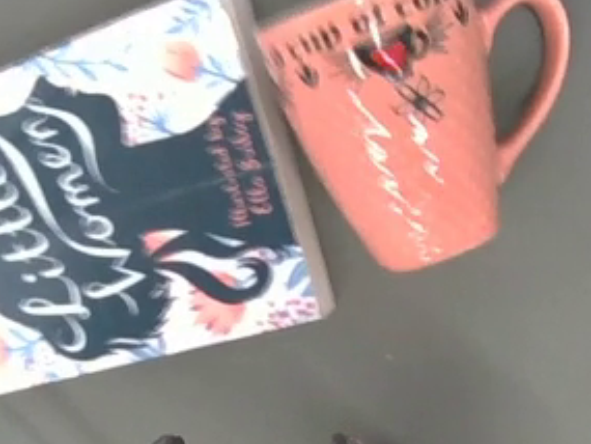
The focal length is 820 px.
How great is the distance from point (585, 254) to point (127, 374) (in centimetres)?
20.3

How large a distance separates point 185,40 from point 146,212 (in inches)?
2.66

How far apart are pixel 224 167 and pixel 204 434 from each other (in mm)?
124

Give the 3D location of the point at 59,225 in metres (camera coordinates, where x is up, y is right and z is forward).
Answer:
(-0.002, -0.098, 0.339)

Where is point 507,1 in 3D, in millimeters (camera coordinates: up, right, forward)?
(75, 72, 293)

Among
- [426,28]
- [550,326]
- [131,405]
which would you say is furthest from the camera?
[131,405]

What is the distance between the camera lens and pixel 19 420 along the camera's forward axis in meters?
0.39

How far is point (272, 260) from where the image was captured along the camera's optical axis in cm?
31.3

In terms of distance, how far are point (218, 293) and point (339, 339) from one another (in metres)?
0.05

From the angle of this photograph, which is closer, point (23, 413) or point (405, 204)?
point (405, 204)

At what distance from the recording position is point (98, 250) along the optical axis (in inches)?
13.22

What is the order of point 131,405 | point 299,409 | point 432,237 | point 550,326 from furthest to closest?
point 131,405 → point 299,409 → point 550,326 → point 432,237

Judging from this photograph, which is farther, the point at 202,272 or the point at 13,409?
the point at 13,409

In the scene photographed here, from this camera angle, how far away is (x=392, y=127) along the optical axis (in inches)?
10.05

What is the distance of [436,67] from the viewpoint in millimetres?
252

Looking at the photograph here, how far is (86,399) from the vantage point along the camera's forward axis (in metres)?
0.37

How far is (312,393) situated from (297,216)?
0.08 meters

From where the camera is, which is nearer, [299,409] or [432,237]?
[432,237]

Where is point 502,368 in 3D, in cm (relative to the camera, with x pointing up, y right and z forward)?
(-5.7, 8.1, 31.3)

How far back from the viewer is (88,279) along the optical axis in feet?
1.11

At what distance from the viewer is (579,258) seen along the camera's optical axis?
11.82 inches

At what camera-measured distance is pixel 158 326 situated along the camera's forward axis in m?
0.33

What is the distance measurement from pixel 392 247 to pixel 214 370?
11.7 centimetres
